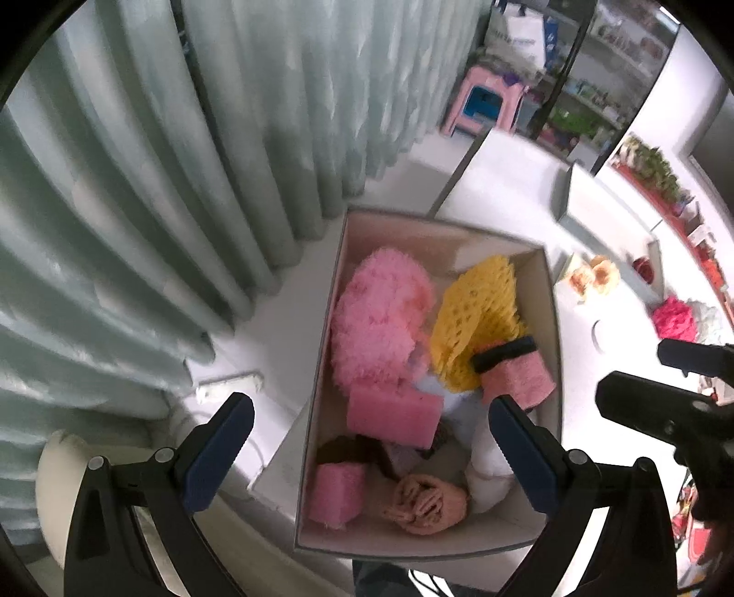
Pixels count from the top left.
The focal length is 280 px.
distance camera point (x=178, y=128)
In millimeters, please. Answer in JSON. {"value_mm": 314}
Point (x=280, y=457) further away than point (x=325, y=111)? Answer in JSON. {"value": false}
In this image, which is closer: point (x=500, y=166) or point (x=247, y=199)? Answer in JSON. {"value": "point (x=500, y=166)"}
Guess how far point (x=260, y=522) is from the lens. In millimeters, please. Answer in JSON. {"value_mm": 633}
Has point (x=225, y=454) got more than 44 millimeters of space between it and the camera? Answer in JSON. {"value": true}
